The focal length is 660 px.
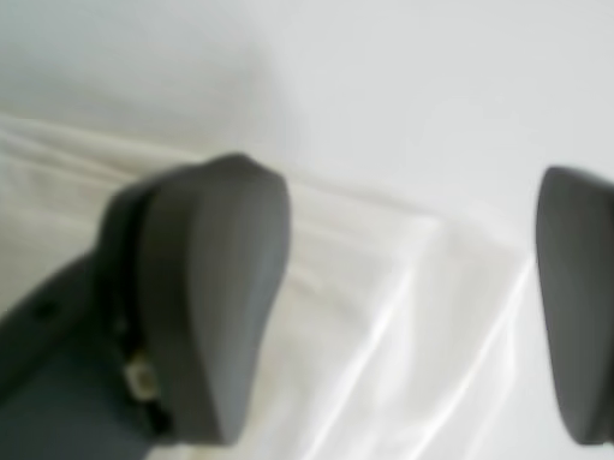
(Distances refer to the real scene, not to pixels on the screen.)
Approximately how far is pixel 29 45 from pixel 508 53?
140mm

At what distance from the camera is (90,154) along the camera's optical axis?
0.19 meters

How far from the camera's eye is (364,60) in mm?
201

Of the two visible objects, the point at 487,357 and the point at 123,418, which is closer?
the point at 123,418

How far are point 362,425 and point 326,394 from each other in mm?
16

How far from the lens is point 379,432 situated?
0.661 feet

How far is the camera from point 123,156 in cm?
18.7

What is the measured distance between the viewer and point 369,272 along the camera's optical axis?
20.0cm

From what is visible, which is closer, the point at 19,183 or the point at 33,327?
the point at 33,327

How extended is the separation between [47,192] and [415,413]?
12.4 centimetres

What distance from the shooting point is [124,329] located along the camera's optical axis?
84 millimetres

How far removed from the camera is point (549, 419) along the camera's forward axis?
0.707ft

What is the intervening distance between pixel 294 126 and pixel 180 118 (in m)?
0.03

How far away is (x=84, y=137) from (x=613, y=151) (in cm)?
16.7

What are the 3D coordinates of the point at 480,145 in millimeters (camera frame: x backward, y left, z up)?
(-208, -56, 27)

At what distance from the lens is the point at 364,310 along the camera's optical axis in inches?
7.86

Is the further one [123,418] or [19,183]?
[19,183]

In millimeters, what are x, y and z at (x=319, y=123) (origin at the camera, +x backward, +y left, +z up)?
(-198, -4, 32)

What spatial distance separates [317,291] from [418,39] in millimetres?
84

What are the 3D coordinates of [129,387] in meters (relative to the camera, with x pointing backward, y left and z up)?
(-0.088, 0.022, -0.020)

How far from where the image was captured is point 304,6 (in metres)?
0.20
